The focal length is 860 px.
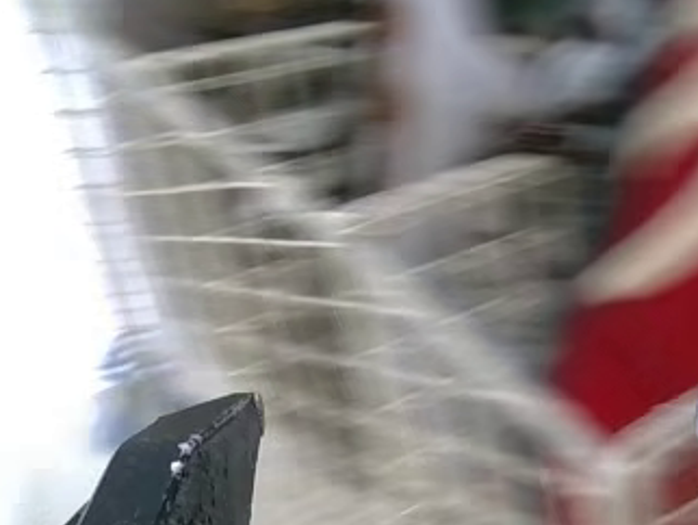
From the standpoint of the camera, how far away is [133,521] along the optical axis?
0.068 metres

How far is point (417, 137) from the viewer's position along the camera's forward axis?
25.3 centimetres

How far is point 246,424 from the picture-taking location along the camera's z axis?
0.094 m

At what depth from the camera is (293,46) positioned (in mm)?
249
